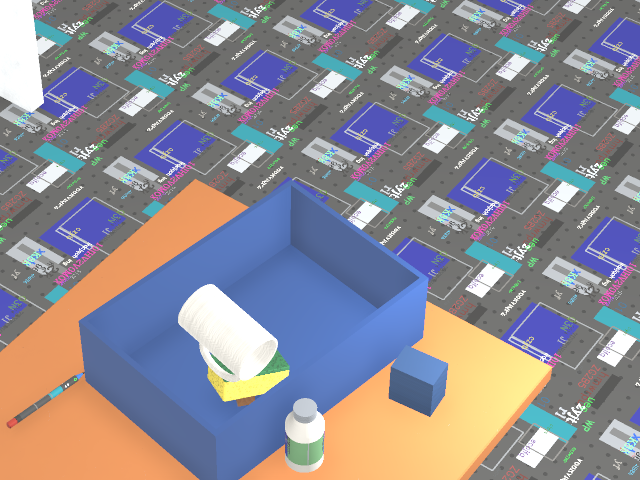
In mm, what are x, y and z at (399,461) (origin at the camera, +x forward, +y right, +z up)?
(2274, 102, -284)

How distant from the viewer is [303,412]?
2.198m

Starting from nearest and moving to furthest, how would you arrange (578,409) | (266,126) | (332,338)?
(332,338)
(578,409)
(266,126)

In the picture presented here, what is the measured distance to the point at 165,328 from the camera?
2416 millimetres

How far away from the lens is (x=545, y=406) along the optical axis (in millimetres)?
3217

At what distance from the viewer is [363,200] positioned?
3582 millimetres

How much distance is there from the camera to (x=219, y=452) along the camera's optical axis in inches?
85.57

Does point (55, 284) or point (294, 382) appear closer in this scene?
point (294, 382)

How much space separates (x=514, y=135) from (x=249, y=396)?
1577 millimetres

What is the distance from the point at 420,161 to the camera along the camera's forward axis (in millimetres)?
3666

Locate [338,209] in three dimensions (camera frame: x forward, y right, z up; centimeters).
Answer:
(356.3, 3.7, 6.1)

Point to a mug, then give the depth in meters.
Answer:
[226,334], 2.191 meters

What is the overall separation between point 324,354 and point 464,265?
1.255 m

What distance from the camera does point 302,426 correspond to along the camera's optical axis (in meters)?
2.205

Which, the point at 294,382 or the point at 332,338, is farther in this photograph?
the point at 332,338

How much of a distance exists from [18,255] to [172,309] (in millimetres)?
1125

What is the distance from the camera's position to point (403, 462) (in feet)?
7.457

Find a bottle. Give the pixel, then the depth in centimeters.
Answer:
(304,437), 220.8 centimeters

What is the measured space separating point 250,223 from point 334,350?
0.880 feet
